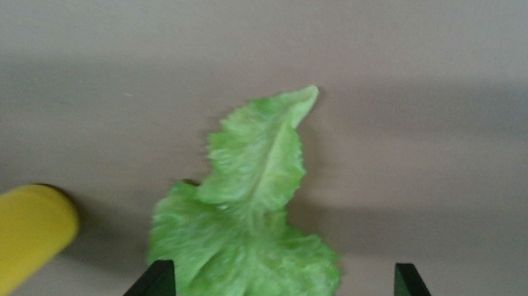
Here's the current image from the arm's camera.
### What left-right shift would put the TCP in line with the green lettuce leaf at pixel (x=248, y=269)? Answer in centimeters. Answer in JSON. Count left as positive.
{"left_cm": 2.8}

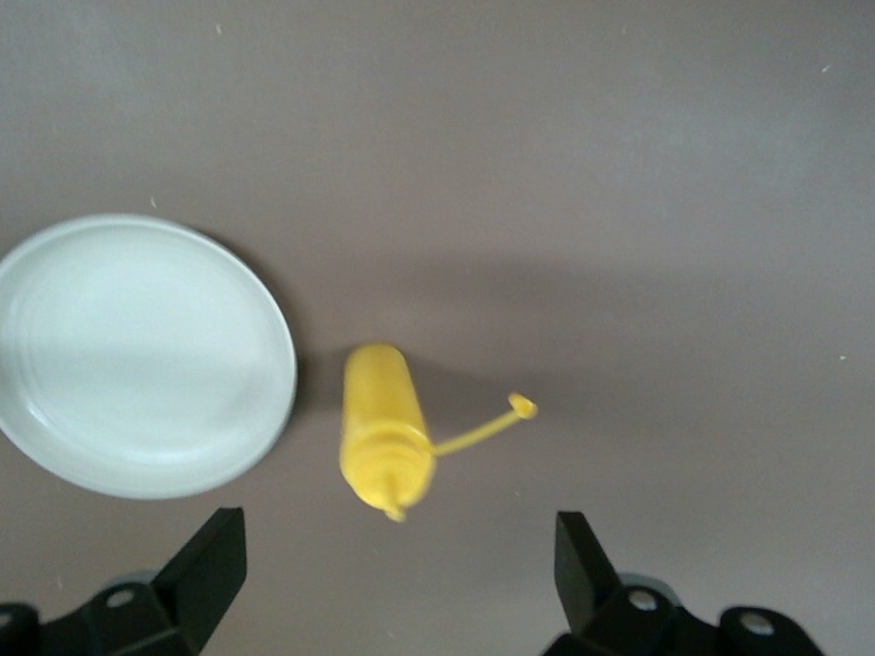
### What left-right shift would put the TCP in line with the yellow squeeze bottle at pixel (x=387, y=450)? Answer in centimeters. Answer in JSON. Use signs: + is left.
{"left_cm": 1.5}

